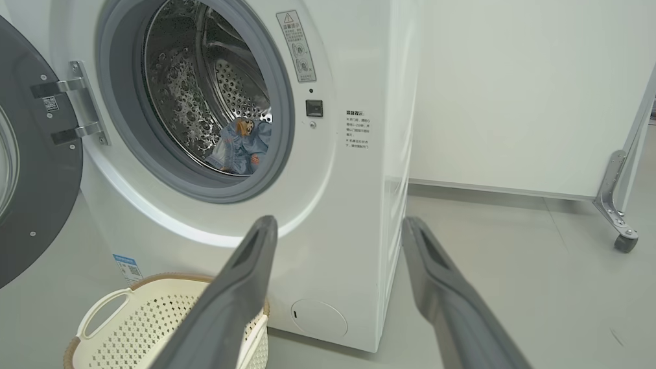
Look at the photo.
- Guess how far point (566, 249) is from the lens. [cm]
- Around 84.6 cm.
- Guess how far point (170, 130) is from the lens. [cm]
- Around 61.0 cm.
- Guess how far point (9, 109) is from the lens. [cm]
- Around 42.3 cm.
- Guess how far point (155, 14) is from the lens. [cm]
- Around 50.1 cm.
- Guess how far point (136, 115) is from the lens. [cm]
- Around 54.6 cm.
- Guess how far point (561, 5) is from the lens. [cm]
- Around 79.6 cm.
